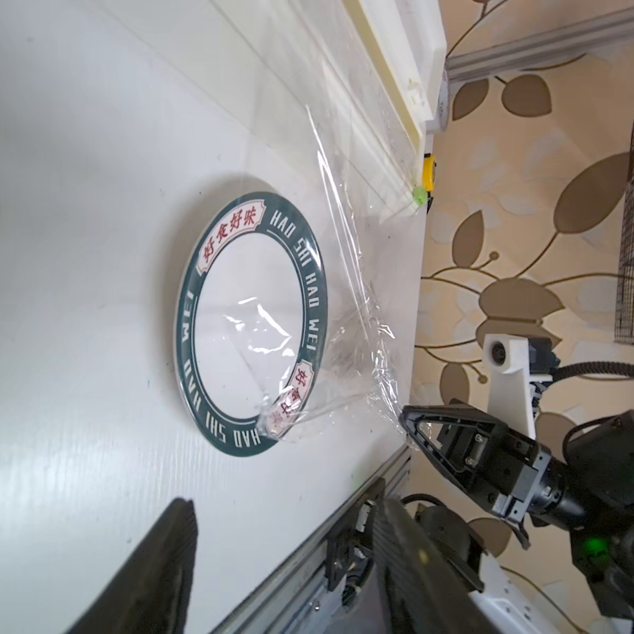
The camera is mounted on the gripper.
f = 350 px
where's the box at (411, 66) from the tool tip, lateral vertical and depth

right 107 mm; up 130 mm; forward 298 mm

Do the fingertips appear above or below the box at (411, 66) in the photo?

below

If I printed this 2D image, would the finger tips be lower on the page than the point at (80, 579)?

no

